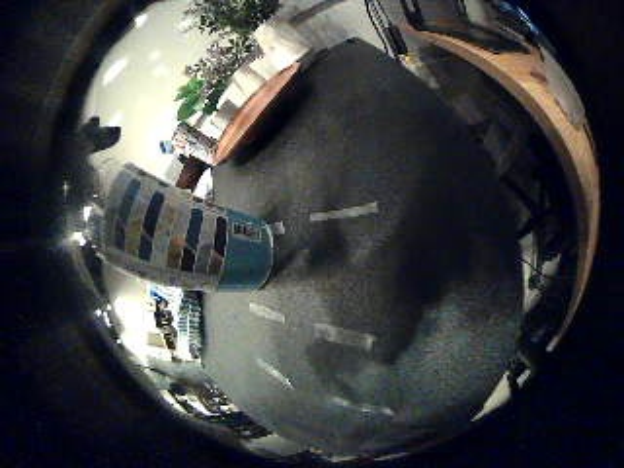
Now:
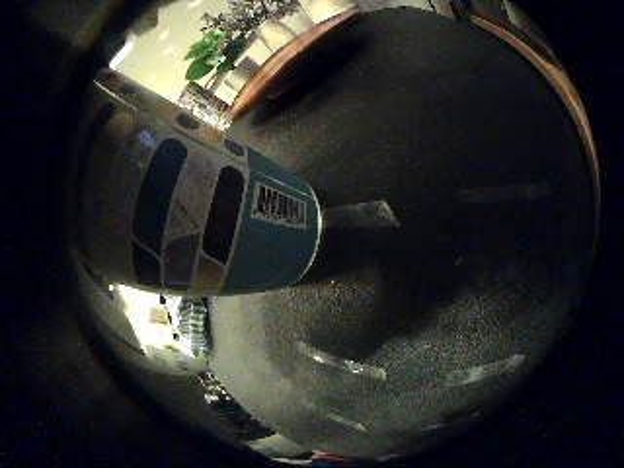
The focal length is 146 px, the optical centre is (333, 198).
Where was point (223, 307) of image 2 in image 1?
[212, 301]
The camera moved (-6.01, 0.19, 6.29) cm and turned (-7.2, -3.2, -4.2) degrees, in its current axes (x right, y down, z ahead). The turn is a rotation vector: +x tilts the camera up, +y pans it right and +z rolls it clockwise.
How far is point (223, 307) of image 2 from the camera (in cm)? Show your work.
In image 1: (212, 301)
Lens distortion: too large to triangulate
Depth ≈ 10.8 cm
